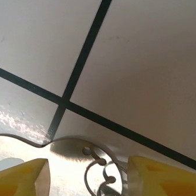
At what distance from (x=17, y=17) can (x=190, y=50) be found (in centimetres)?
7.4

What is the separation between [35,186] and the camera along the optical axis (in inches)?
2.87

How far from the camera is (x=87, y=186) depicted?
0.115 meters

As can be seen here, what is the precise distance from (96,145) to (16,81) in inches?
1.86

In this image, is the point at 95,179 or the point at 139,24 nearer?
the point at 139,24

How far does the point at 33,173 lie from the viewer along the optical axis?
3.00 inches

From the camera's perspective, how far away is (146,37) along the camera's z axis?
0.305ft

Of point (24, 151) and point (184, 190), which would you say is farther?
point (24, 151)

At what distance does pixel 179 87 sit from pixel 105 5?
45 millimetres

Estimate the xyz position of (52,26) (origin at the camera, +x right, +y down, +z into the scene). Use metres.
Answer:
(-0.019, -0.031, 0.097)

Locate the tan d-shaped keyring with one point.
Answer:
(66, 149)

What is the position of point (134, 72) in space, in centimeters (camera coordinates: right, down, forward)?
(1.5, -1.1, 9.7)

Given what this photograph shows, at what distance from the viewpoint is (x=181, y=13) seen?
0.089 meters

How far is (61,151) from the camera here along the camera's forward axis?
112 millimetres

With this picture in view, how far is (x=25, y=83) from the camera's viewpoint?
0.345ft

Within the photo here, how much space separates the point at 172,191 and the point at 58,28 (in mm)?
74

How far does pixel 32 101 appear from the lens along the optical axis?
107 millimetres

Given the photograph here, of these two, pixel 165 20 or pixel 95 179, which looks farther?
pixel 95 179
